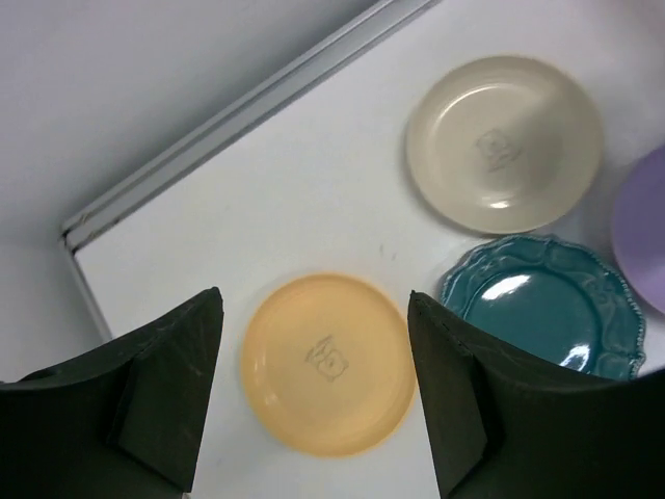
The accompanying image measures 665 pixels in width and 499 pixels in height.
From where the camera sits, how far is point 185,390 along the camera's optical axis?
0.107 metres

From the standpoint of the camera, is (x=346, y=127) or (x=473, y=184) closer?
(x=473, y=184)

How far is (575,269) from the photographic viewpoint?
1.361 ft

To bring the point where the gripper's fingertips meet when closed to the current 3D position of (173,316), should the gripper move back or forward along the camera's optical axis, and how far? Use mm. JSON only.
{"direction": "back", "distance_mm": 37}

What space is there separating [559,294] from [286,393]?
0.315 m

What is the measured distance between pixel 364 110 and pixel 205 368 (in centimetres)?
42.1

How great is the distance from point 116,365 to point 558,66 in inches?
20.70

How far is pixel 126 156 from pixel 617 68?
591mm

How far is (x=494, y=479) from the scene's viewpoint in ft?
0.249

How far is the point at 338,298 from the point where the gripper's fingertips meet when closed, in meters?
0.315

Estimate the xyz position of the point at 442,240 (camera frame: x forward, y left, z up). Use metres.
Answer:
(0.455, -0.118, 0.010)

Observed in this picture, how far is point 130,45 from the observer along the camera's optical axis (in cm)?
39.9

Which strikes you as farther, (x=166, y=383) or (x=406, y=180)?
(x=406, y=180)

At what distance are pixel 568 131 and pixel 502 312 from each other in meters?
0.209

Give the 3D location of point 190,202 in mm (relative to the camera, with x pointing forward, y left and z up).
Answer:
(514, 184, 60)

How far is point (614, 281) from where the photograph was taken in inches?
15.79

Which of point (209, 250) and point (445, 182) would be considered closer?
point (445, 182)

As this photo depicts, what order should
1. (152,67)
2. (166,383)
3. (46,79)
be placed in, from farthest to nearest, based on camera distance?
1. (152,67)
2. (46,79)
3. (166,383)

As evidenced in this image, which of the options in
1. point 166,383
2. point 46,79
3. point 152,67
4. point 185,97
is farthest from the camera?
point 185,97

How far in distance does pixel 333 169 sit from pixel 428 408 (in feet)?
1.293

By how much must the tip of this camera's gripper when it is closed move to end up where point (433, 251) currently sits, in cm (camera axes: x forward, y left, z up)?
(30.6, -11.5, 1.7)

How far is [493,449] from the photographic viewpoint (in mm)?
73

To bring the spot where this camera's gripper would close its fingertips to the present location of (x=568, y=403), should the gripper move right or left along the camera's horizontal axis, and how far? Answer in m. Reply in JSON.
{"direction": "right", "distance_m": 0.036}

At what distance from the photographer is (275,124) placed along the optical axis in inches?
19.88

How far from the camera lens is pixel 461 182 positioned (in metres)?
0.452

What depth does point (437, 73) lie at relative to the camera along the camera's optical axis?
0.474m

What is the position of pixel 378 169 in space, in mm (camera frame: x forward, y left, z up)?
(476, -49, 93)
